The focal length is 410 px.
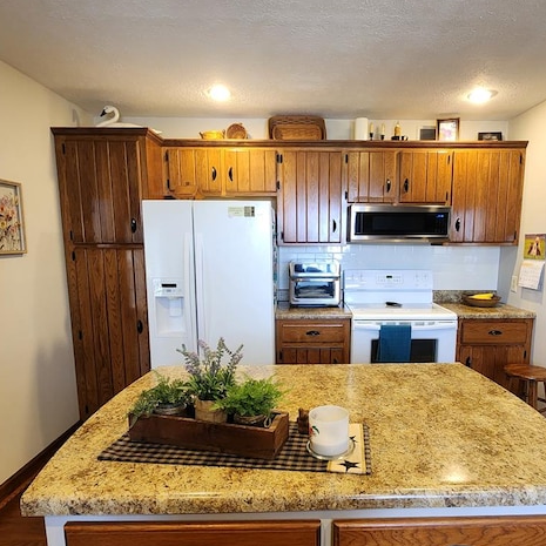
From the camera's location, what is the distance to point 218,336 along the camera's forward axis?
113 inches

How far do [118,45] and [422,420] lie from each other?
2.32 metres

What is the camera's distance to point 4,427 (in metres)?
2.42

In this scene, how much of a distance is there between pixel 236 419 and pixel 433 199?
281cm

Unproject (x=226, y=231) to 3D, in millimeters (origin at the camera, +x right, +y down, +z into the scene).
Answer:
(-301, -263, 2783)

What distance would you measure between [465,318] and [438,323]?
0.73 feet

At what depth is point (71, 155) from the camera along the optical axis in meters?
3.02

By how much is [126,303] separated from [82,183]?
0.88 metres

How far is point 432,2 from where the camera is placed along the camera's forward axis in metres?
1.79

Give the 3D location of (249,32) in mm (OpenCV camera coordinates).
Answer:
(-102, -1154, 2097)

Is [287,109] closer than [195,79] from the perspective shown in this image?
No

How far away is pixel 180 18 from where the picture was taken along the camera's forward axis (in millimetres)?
1999

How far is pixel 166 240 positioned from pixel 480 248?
2642mm

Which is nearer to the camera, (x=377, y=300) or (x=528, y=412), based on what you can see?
(x=528, y=412)

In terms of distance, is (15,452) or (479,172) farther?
(479,172)

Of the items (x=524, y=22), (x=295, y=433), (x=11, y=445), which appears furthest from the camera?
(x=11, y=445)

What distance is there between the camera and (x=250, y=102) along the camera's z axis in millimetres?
3101

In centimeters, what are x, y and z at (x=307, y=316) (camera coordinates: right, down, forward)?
(26, 33, 302)

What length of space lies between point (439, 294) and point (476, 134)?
4.57 ft

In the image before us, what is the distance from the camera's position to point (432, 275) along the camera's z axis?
3.52m

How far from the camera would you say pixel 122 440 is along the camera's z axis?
3.69 feet

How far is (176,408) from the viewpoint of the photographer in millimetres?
1090

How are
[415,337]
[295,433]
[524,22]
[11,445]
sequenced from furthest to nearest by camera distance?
[415,337] → [11,445] → [524,22] → [295,433]
